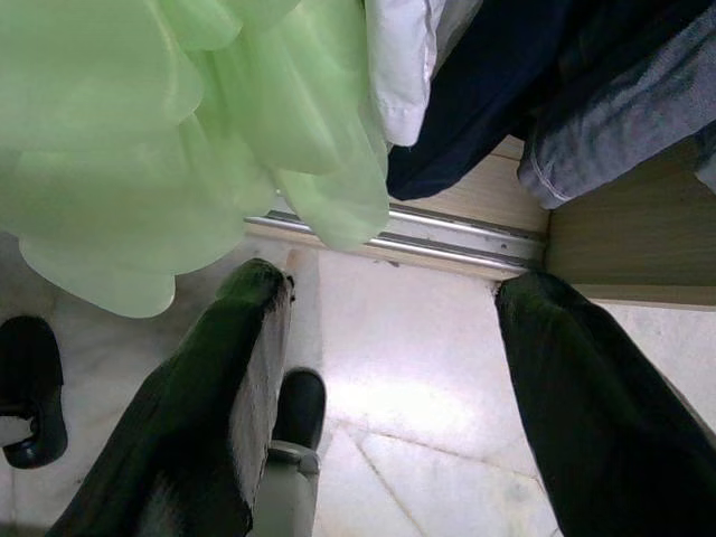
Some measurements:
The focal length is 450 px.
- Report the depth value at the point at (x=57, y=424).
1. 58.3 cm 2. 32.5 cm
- 1. 58.3 cm
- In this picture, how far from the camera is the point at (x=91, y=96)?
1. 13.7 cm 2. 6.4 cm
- 1. 13.7 cm
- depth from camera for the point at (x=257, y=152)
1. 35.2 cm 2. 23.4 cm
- 2. 23.4 cm
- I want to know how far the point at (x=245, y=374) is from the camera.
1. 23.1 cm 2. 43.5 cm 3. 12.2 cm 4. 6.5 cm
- 4. 6.5 cm
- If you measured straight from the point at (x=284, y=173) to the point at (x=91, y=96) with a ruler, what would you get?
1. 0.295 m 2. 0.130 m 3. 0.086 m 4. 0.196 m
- 2. 0.130 m
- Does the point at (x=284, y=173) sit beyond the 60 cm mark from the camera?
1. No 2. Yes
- 1. No
